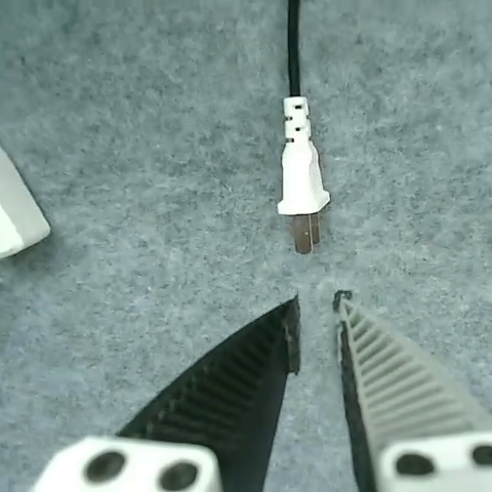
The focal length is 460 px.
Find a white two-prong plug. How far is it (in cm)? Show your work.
Location: (306, 197)
Edges: (303, 97), (303, 213)
Apparent span = 213 - 97 = 116 px
Real span: about 3.9 cm
Distance from the camera = focal length * real span / apparent span = 460 * 3.9 / 116 = 15.5 cm
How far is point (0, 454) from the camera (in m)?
0.242
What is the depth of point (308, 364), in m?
0.206
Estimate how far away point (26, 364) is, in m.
0.215
